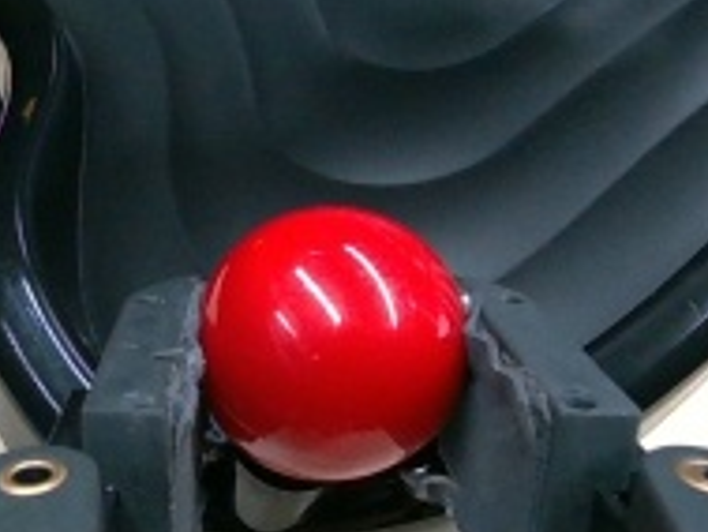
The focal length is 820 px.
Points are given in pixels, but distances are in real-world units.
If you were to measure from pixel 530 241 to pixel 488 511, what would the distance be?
2.69 inches

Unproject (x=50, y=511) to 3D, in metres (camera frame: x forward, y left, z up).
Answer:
(0.062, 0.024, -0.020)

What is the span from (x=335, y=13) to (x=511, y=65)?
4.0 centimetres

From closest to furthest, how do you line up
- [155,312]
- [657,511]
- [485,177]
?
[657,511] → [155,312] → [485,177]

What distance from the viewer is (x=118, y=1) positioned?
0.610ft

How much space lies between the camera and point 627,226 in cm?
14.2

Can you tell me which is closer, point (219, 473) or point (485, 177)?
point (219, 473)

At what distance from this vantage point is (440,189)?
153 millimetres

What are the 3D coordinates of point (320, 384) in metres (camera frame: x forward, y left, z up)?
(0.084, 0.004, -0.012)

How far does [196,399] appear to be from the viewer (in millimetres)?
85

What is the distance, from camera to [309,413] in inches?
3.31

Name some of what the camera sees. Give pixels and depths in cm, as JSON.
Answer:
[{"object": "red ball", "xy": [335, 342], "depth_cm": 8.5}]

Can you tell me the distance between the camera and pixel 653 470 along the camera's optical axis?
7.2 centimetres

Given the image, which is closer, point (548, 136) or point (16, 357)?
point (16, 357)

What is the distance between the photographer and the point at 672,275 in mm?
134

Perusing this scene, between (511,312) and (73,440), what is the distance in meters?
0.050

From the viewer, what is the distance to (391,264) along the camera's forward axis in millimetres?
91

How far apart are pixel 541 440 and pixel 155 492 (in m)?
0.035
